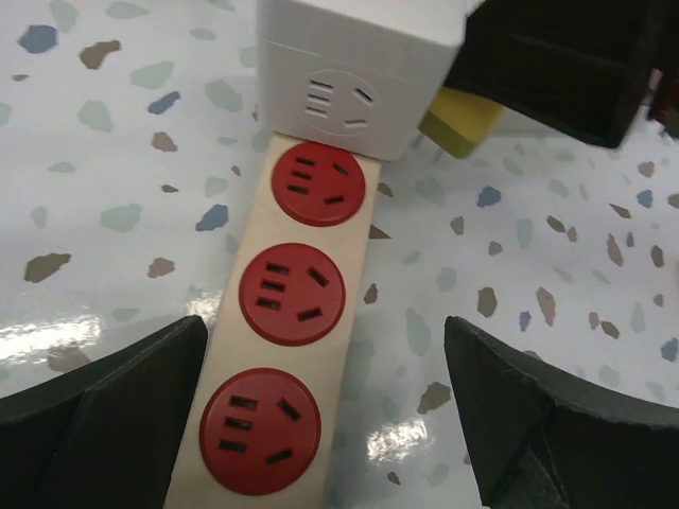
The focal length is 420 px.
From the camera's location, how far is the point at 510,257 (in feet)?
0.732

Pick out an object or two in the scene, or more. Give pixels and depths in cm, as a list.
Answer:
- power strip [299,296]: 13.6 cm

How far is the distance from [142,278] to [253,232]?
1.99 inches

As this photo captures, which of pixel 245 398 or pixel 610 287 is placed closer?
pixel 245 398

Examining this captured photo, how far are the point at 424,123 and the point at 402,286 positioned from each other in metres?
0.076

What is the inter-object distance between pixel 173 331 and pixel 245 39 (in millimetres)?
154

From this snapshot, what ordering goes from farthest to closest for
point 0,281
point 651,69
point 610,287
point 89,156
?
point 610,287 > point 89,156 > point 0,281 > point 651,69

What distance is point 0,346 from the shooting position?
0.446 ft

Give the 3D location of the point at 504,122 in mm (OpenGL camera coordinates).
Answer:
(93, 79, -241)

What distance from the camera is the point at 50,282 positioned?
0.480 ft

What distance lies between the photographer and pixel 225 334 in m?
0.130

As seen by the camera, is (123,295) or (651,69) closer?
(651,69)

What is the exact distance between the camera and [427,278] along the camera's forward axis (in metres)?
0.201

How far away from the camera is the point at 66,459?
73 millimetres

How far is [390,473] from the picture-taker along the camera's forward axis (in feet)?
0.550

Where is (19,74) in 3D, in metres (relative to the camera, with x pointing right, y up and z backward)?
(-0.130, 0.073, -0.163)

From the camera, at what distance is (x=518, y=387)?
0.282 ft

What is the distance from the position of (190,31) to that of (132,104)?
50mm
